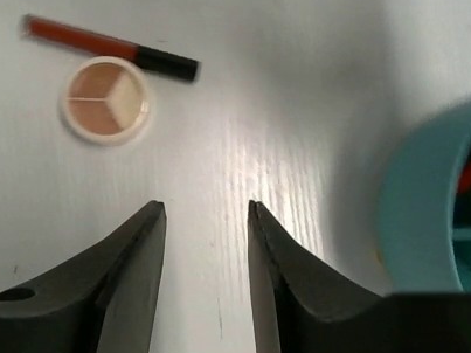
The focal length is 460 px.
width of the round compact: 5 centimetres
